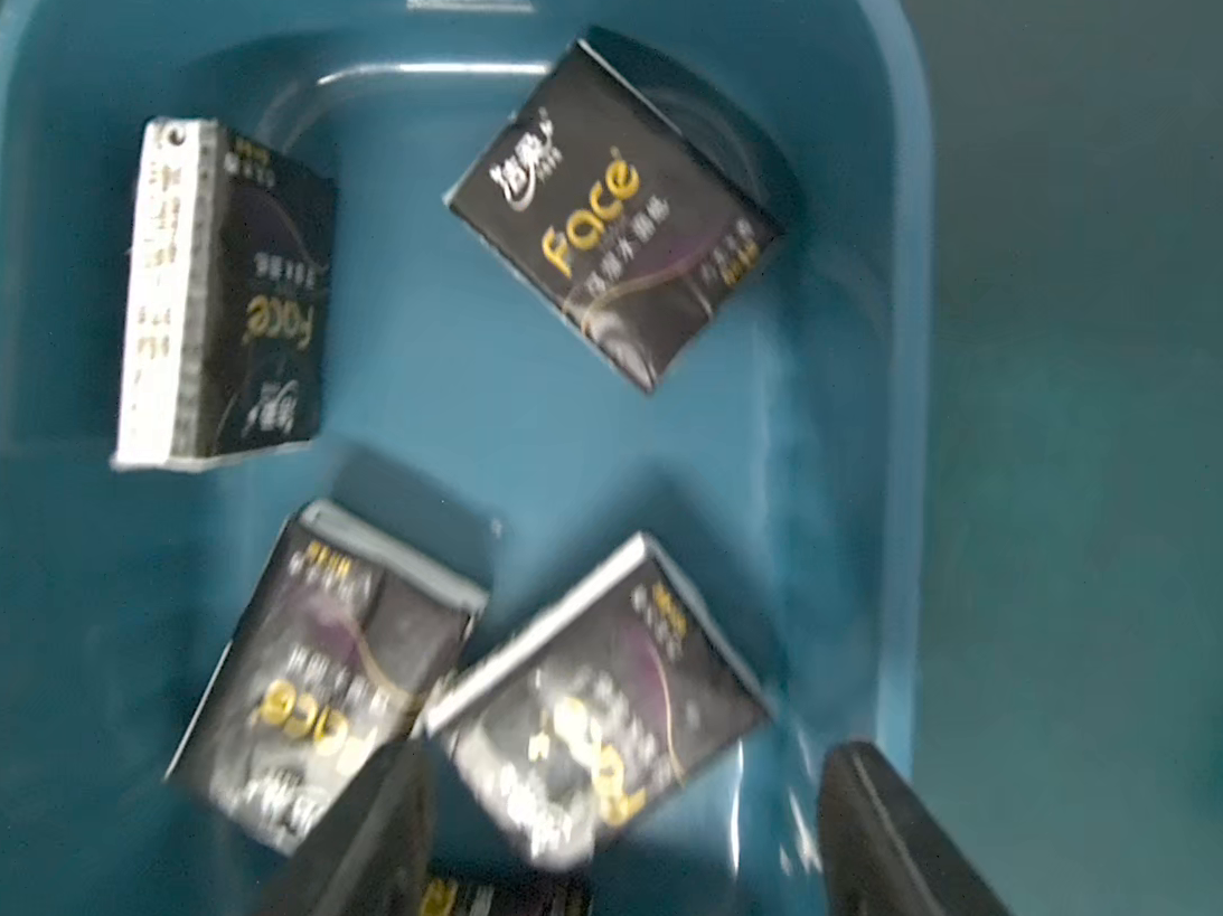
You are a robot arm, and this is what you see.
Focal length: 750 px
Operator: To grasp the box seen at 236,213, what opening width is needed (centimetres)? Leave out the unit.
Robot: 4.5
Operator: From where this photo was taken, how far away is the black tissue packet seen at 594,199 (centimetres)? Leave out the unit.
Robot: 17.0
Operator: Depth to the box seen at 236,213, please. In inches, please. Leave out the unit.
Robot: 6.3
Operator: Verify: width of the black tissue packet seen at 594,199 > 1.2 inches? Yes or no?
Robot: yes
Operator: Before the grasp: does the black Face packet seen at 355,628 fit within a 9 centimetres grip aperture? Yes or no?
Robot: yes
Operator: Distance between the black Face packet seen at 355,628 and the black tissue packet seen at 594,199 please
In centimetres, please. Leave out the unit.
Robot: 10.6
